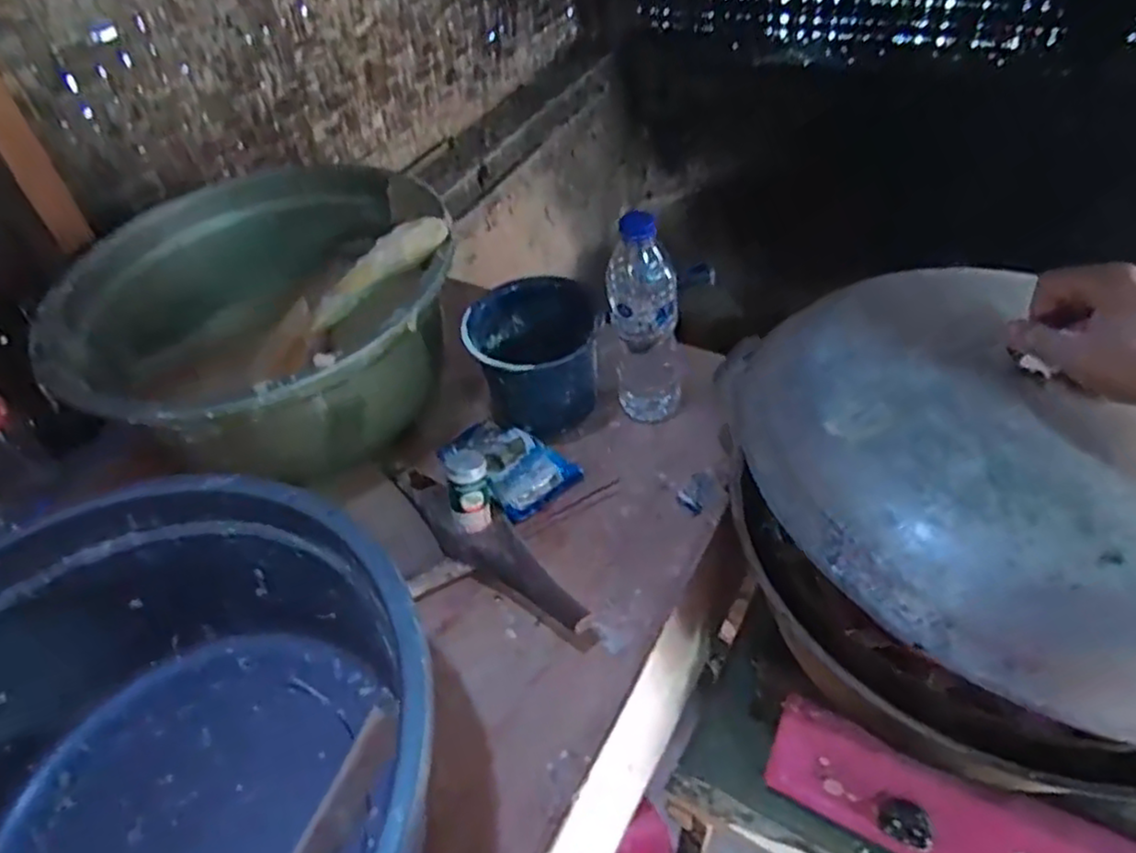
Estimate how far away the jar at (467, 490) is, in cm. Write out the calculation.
Endpoints: (462, 449), (473, 533)
Real size ≈ 7.7 cm
Size in the image = sqrt((473 - 462)^2 + (533 - 449)^2) = 85 px
Focal length ≈ 700 px
Depth = focal length * real size / size in the image = 700 * 7.7 / 85 = 63.4 cm
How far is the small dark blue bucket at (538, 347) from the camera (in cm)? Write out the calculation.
Endpoints: (539, 276), (540, 438)
Real size ≈ 17.1 cm
Size in the image = sqrt((540 - 539)^2 + (438 - 276)^2) = 162 px
Depth = focal length * real size / size in the image = 700 * 17.1 / 162 = 73.9 cm
